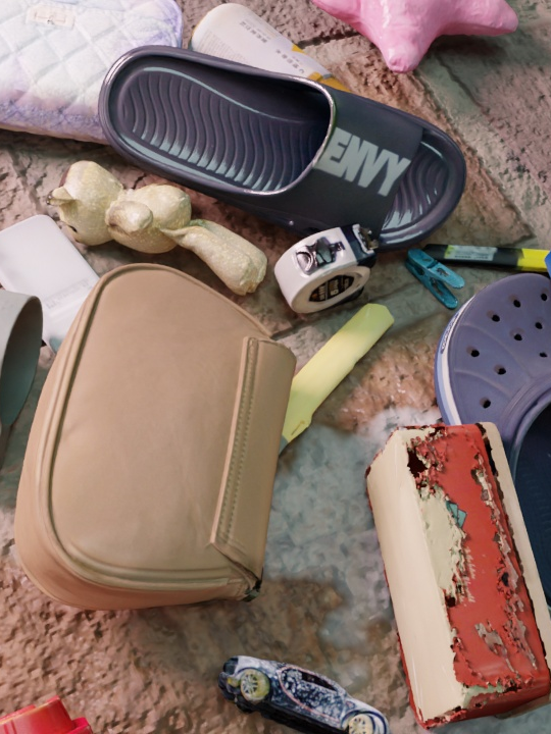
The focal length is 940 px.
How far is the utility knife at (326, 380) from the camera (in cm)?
65.1
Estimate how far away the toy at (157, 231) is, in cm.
66.0
